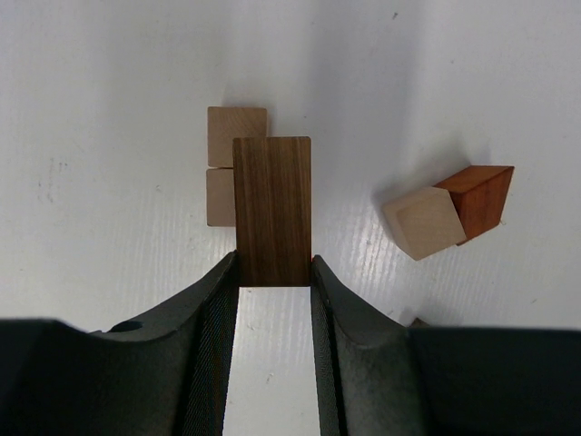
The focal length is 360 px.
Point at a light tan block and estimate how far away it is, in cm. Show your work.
Position in the image: (422, 218)
Endpoints: (393, 235), (455, 210)
Span in the image = sqrt((455 - 393)^2 + (235 - 210)^2) = 67 px
Physical span: about 3.5 cm
Depth = focal length * physical span / span in the image = 360 * 3.5 / 67 = 18.8 cm
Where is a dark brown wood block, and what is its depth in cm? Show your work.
Position in the image: (270, 165)
Endpoints: (271, 137), (275, 285)
Span in the image = sqrt((275 - 271)^2 + (285 - 137)^2) = 148 px
Physical span: about 5.8 cm
Depth = focal length * physical span / span in the image = 360 * 5.8 / 148 = 14.1 cm
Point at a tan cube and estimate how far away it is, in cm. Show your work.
Position in the image: (221, 213)
Endpoints: (220, 169), (220, 226)
Span in the image = 226 - 169 = 57 px
Physical span: about 2.9 cm
Depth = focal length * physical span / span in the image = 360 * 2.9 / 57 = 18.3 cm
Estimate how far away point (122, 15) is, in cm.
19.5
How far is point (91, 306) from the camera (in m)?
0.224
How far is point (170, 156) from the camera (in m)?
0.208
